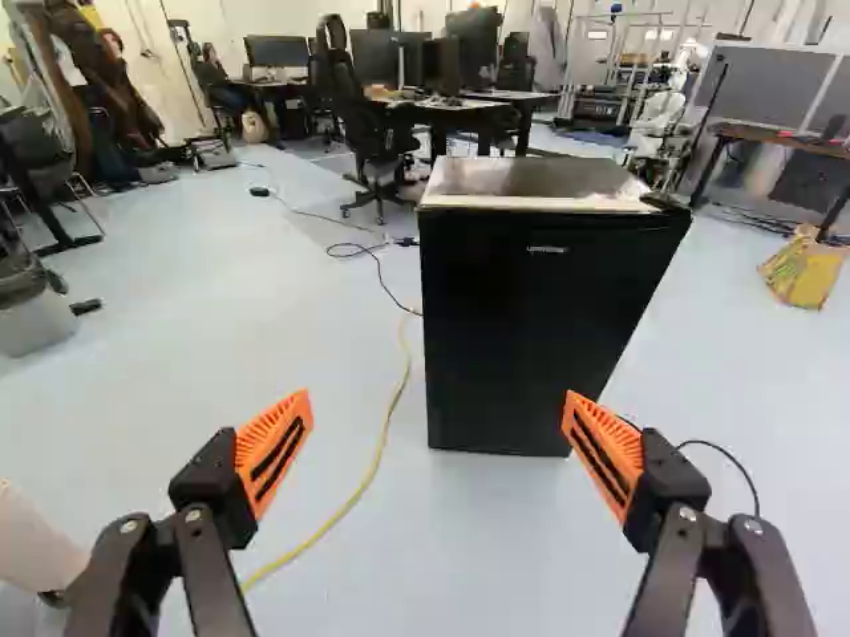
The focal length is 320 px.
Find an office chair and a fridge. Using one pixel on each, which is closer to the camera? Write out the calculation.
Office chair: pixel (373, 112), depth ≈ 196.6 cm
Fridge: pixel (530, 332), depth ≈ 69.5 cm
Comparison: 69.5 < 196.6
Closer to the camera: fridge
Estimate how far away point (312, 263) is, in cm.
201.2
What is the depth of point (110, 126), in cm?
303.3
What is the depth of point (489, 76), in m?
2.29
